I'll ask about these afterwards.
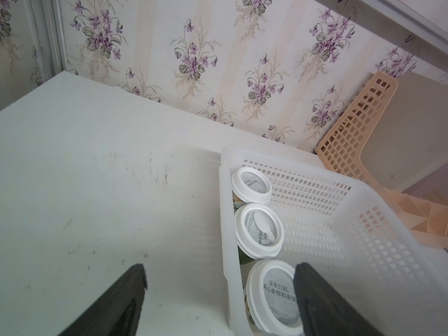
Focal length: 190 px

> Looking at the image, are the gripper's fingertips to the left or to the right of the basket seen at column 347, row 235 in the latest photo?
Left
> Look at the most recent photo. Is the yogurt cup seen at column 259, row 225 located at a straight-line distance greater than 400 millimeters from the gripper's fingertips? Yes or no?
No
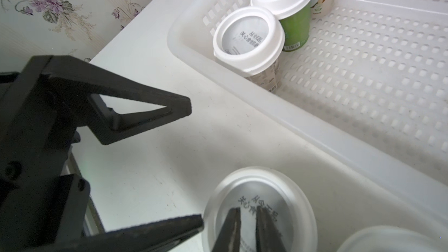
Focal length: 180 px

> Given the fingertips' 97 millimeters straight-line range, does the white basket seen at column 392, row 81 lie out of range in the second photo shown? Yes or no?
Yes
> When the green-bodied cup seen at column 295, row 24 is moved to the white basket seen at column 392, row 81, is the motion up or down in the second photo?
Down
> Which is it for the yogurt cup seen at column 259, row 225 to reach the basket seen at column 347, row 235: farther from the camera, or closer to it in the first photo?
Farther
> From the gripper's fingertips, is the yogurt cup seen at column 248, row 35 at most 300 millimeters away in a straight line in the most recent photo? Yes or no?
Yes
